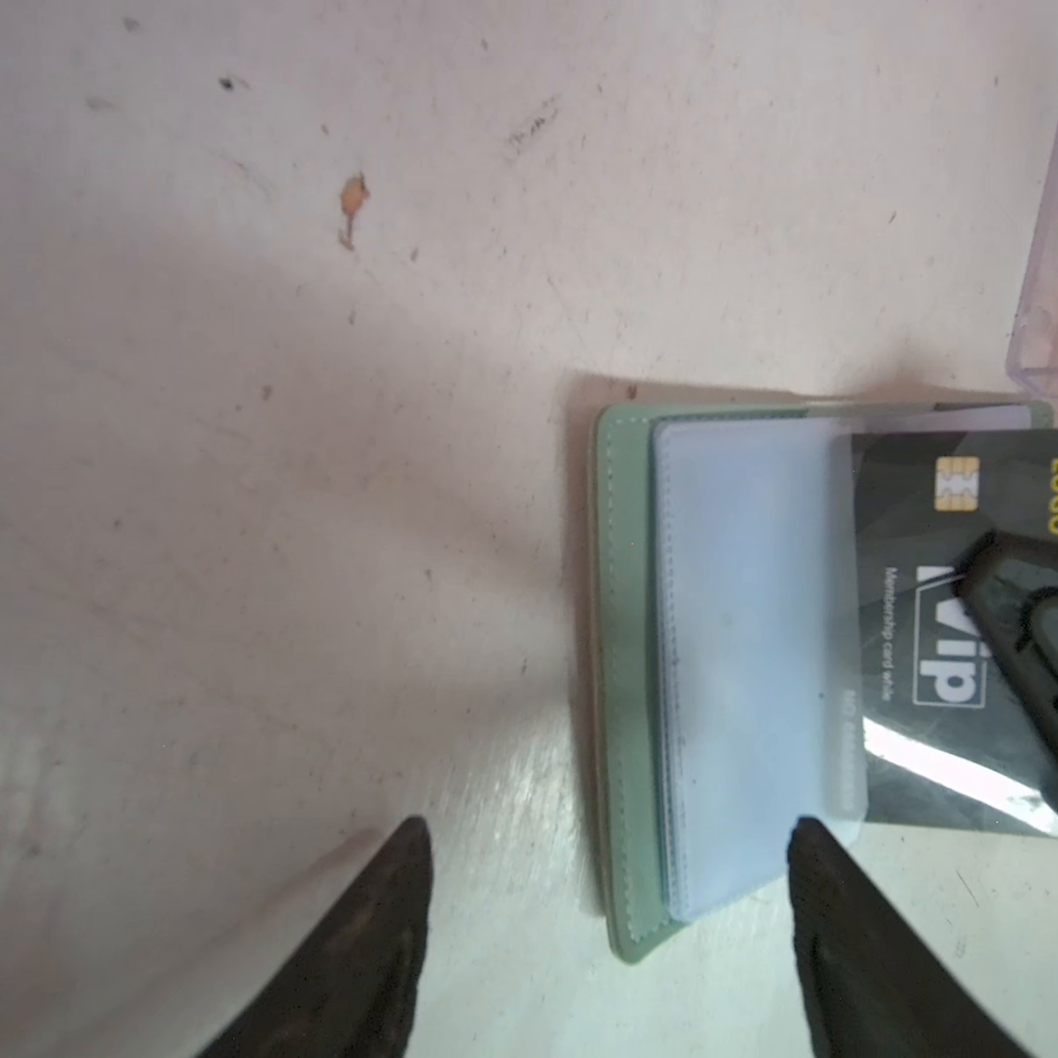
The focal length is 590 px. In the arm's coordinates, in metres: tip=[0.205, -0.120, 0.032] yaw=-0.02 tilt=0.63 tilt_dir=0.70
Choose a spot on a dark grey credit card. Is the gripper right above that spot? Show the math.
Dark grey credit card: at (961, 769)
Where the gripper would land: (541, 788)
Gap right in the image ≈ 0.092 m
Gap up in the image ≈ -0.005 m (measured in the arm's xy plane; from this camera angle, the point appears above the landing spot)
Image right, in the arm's axes = (cos(yaw), sin(yaw)) = (cos(-0.02), sin(-0.02)) = (1.000, -0.020)
Image up, in the arm's axes = (-sin(yaw), cos(yaw)) = (0.020, 1.000)
Move = gap right × image right + gap up × image up = 0.092 × (1.000, -0.020) + (-0.005) × (0.020, 1.000) = (0.092, -0.007) m
Target = tip + move = (0.205, -0.120) + (0.092, -0.007) = (0.297, -0.127) m
Length of the move = √(0.092² + (-0.007)²) = 0.092 m
Lined up (within 0.02 m)? 0.092 ≥ 0.02, so no
